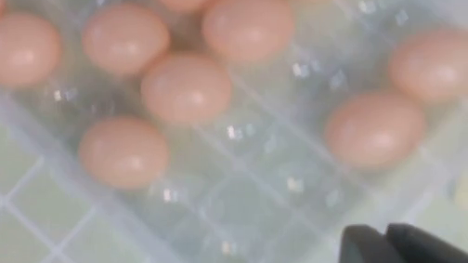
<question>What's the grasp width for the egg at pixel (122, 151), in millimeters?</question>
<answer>53 mm</answer>
